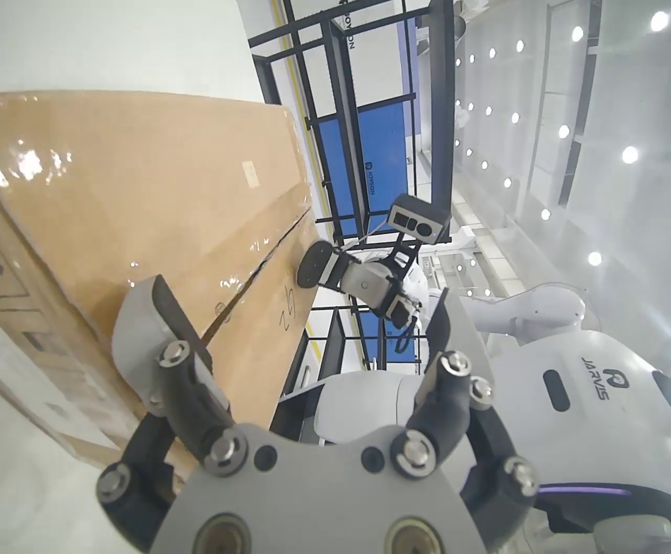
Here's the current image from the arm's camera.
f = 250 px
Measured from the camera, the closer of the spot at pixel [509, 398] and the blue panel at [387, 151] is the spot at pixel [509, 398].
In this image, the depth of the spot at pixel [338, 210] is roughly 3.27 m.
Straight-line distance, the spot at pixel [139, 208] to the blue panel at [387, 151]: 3.04 m.
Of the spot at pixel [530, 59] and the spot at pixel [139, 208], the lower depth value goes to the spot at pixel [139, 208].
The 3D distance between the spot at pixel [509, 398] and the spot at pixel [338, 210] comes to 3.08 m.
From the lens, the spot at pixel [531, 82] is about 4.08 m away.
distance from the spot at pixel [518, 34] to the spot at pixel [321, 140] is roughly 4.43 m
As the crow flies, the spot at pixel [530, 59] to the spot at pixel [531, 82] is 0.38 m.
